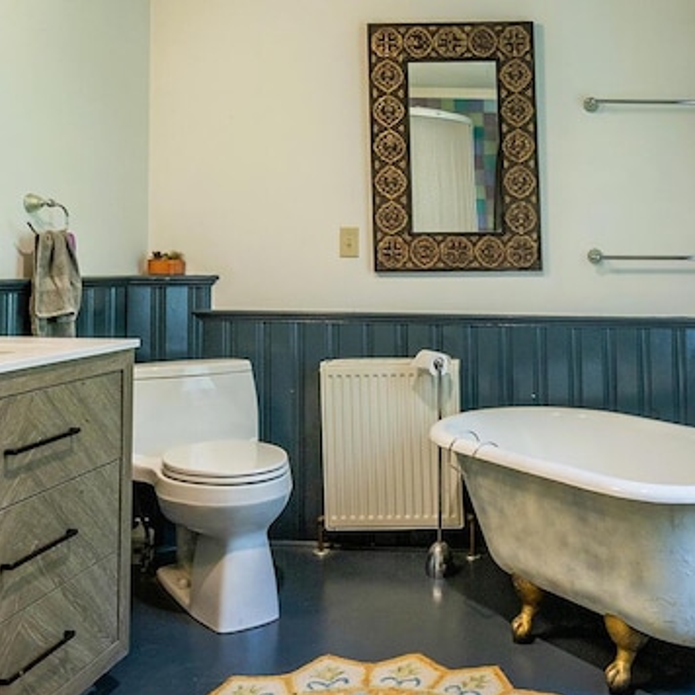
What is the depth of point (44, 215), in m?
2.501
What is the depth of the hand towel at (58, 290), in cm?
241.8
